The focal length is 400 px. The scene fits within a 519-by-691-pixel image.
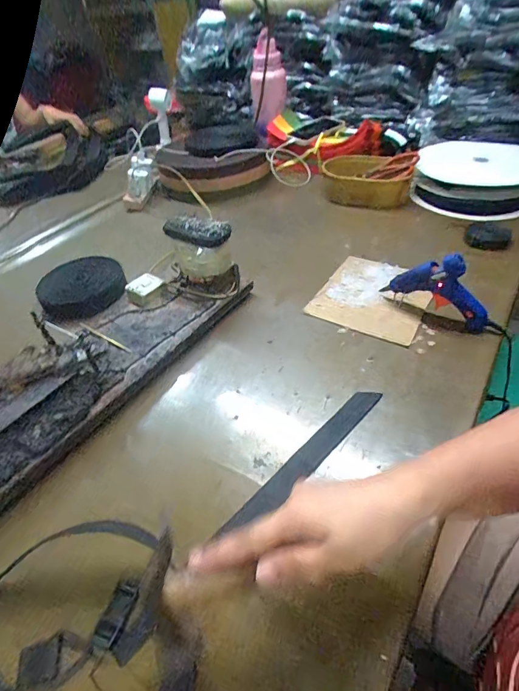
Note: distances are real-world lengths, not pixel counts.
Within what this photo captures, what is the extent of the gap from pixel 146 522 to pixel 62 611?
9.7 cm

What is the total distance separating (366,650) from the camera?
0.31 m

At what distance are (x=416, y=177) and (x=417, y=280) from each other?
37.5cm

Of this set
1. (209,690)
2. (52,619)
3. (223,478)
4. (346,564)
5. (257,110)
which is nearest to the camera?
(346,564)

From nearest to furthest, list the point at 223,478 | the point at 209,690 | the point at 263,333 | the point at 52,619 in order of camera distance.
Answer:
the point at 209,690 → the point at 52,619 → the point at 223,478 → the point at 263,333

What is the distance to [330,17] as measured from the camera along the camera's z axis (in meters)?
0.83

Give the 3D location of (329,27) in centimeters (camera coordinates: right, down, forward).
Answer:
(15.0, -68.0, 85.1)

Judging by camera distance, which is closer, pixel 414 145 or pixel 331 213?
pixel 331 213

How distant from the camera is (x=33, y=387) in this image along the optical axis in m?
0.44

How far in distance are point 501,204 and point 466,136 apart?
0.940ft

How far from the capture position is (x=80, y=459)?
43.9 cm

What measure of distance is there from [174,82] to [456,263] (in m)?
1.07

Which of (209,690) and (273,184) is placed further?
(273,184)

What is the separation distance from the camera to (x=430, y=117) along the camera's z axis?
946 millimetres

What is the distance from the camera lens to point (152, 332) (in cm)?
55.0

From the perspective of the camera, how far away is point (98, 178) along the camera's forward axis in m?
1.07

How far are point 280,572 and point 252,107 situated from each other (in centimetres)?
110.4

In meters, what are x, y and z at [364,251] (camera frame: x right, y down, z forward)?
(0.235, -0.209, 0.887)

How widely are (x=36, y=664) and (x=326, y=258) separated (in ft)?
2.74

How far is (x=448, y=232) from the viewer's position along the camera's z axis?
0.78 meters

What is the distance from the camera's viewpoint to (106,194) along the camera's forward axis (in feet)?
3.62

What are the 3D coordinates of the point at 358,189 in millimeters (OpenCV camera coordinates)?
(208, -328, 836)

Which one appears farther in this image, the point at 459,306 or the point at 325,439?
the point at 459,306
